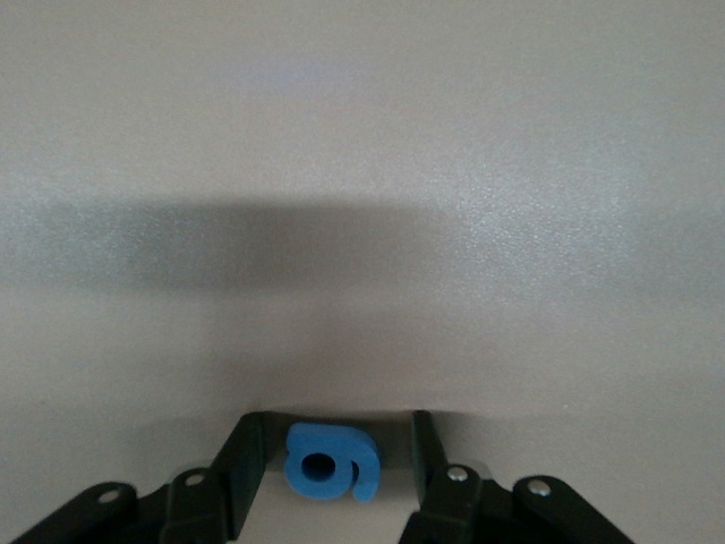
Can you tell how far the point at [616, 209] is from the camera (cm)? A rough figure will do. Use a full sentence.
From the lens, the point at [616, 209] is about 15 cm away.

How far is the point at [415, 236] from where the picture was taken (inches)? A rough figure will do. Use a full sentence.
The z-distance from the camera to the point at [415, 236] is 6 in.

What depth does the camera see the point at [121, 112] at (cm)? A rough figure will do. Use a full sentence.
In camera coordinates, the point at [121, 112] has a depth of 15 cm.

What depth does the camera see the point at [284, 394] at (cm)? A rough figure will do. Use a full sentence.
From the viewpoint of this photo, the point at [284, 394] is 15 cm away.

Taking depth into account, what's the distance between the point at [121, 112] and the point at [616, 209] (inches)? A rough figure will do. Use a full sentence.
Taking depth into account, the point at [121, 112] and the point at [616, 209] are 7 in apart.

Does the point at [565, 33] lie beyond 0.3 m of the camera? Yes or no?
no

